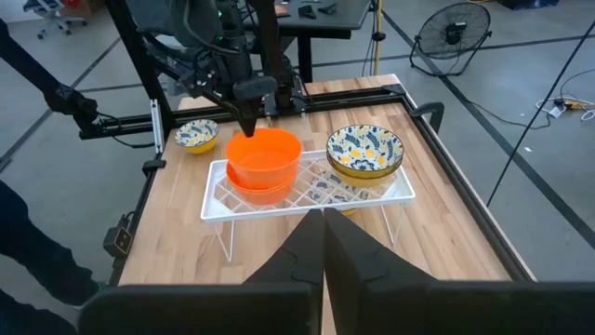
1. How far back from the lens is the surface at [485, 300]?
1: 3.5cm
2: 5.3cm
1
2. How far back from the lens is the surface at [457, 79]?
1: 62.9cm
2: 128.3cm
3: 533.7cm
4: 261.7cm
4
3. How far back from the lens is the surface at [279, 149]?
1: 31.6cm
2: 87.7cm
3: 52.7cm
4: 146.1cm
3
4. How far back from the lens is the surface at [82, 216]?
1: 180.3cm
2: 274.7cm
1
